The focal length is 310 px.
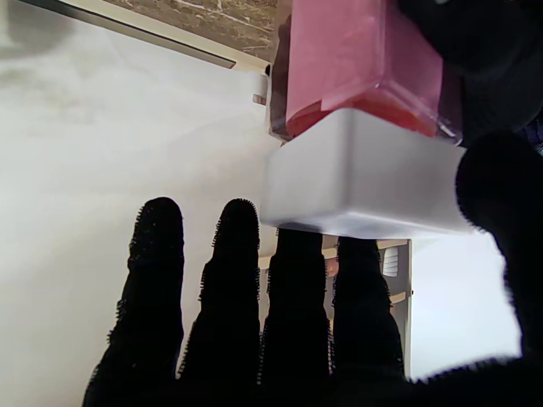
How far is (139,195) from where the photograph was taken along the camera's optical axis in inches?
22.87

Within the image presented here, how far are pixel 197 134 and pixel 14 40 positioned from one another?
29.9 centimetres

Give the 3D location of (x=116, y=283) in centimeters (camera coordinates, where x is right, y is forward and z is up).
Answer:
(-26.7, 55.7, -13.9)

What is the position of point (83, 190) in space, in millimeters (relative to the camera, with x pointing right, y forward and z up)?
(-308, 531, 22)

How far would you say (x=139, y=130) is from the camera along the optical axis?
1.898 feet

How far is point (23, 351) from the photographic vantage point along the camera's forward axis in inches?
19.11

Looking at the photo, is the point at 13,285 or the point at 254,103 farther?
the point at 254,103

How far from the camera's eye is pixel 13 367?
1.571 ft

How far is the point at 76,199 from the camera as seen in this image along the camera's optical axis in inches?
20.68

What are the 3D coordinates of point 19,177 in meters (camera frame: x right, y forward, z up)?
(-0.374, 0.483, 0.038)

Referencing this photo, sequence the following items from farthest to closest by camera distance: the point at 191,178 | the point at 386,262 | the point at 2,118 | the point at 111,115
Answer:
the point at 386,262 → the point at 191,178 → the point at 111,115 → the point at 2,118

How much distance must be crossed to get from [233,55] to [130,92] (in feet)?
0.676

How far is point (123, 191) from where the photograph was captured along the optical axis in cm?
56.5

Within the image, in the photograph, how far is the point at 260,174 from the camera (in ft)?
2.403

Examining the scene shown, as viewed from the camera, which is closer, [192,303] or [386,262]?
[192,303]

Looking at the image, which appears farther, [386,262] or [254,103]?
[386,262]

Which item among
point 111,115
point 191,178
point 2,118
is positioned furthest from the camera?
point 191,178

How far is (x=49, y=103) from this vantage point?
0.500 meters

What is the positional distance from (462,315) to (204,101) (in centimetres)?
168.7

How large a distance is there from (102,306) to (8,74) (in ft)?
1.251

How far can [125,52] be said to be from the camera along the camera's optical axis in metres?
0.559

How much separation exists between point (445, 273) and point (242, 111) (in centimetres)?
152.9

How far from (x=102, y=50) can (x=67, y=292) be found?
404mm
